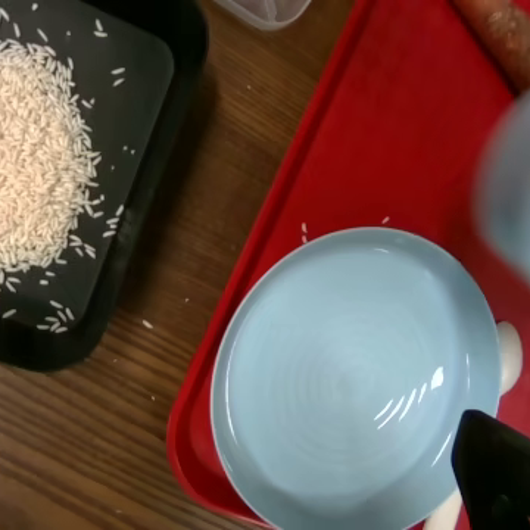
Q1. Which way should the carrot slide to get closer to the centre of the photo, left or right?
A1. Left.

Q2. Would an arrow drawn from the gripper pointing toward the carrot aim to the left or right?
A2. Right.

